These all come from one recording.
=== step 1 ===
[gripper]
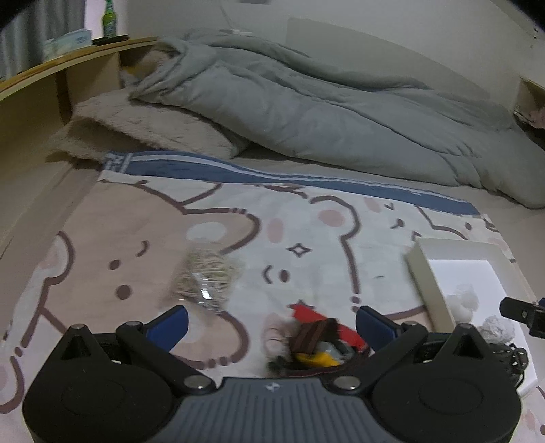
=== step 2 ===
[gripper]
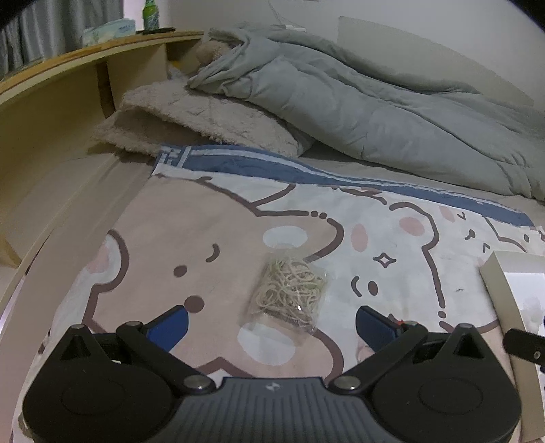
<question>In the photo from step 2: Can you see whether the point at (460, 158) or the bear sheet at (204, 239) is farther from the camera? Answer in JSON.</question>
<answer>{"estimate": "point at (460, 158)"}</answer>
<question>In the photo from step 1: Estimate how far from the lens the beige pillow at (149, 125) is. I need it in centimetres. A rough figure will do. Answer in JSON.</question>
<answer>{"estimate_cm": 46}</answer>
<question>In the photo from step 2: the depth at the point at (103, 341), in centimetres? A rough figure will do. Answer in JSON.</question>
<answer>{"estimate_cm": 8}</answer>
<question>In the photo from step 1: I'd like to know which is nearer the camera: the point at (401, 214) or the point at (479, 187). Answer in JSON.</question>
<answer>{"estimate": "point at (401, 214)"}</answer>
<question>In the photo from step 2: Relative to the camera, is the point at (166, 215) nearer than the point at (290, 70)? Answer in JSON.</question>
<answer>{"estimate": true}</answer>
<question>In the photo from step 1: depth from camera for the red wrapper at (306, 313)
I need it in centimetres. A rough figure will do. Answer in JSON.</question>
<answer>{"estimate_cm": 28}</answer>
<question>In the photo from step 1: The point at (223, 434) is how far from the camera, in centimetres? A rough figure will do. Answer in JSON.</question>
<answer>{"estimate_cm": 4}</answer>
